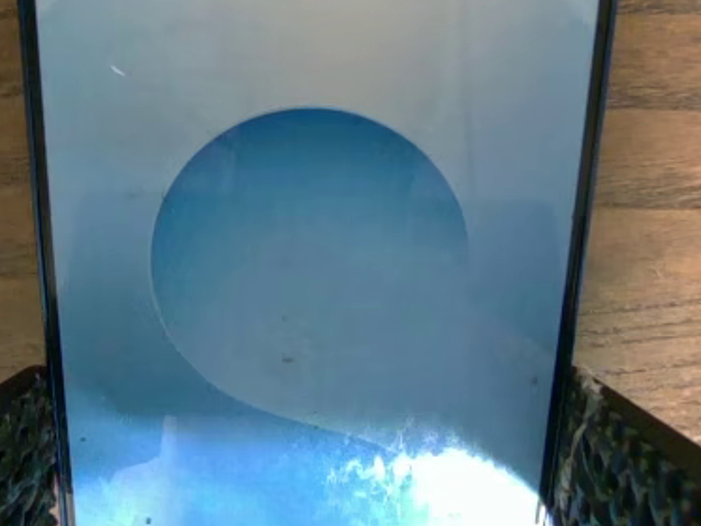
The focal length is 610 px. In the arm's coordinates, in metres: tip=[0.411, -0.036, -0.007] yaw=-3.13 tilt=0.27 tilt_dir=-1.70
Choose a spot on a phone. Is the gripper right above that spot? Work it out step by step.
Phone: pixel (318, 42)
Going straight down, the gripper lands at: (310, 410)
Gap right in the image ≈ 0.000 m
Gap up in the image ≈ 0.055 m
Image right, in the arm's axes = (cos(yaw), sin(yaw)) = (cos(-3.13), sin(-3.13)) = (-1.000, -0.012)
Image up, in the arm's axes = (-sin(yaw), cos(yaw)) = (0.012, -1.000)
Move = gap right · image right + gap up · image up = 0.000 · (-1.000, -0.012) + 0.055 · (0.012, -1.000) = (0.001, -0.055) m
New position = tip + move = (0.411, -0.036) + (0.001, -0.055) = (0.412, -0.091) m
Length of the move = √(0.001² + (-0.055)²) = 0.055 m
Lined up (within 0.02 m)? 0.055 ≥ 0.02, so no
